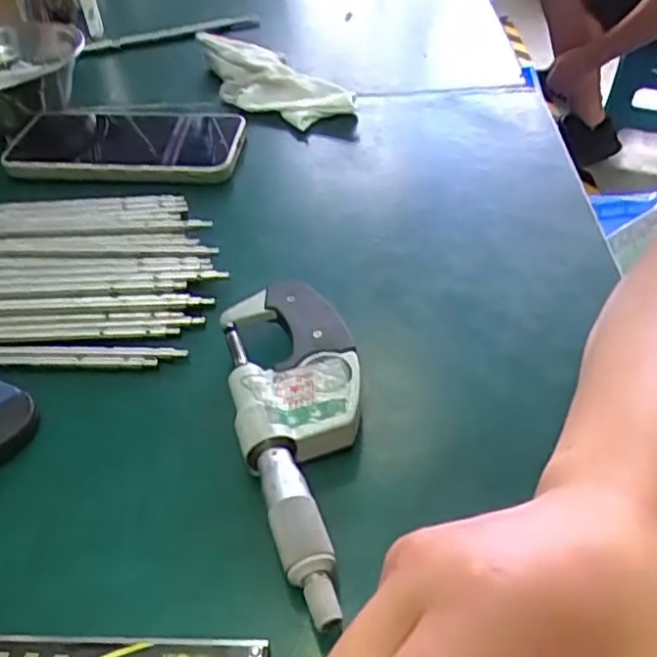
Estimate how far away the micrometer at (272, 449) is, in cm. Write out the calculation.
Endpoints: (276, 283), (327, 630)
Physical size: about 14.1 cm
Apparent size = sqrt((327 - 276)^2 + (630 - 283)^2) = 351 px
Focal length: about 670 px
Depth = focal length * physical size / apparent size = 670 * 14.1 / 351 = 26.9 cm
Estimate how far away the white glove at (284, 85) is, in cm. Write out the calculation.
Endpoints: (195, 38), (355, 97)
Physical size: about 13.0 cm
Apparent size = sqrt((355 - 195)^2 + (97 - 38)^2) = 171 px
Depth = focal length * physical size / apparent size = 670 * 13.0 / 171 = 50.9 cm
